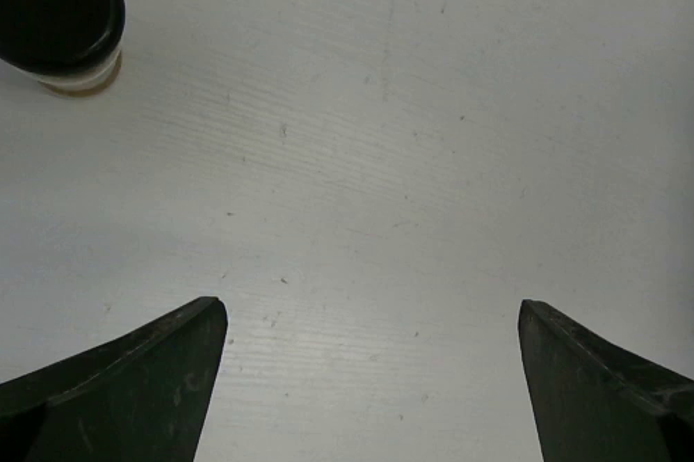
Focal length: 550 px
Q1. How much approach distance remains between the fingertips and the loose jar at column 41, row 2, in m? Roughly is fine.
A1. 0.06 m

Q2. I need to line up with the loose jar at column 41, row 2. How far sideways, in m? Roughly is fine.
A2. Left: 0.09 m

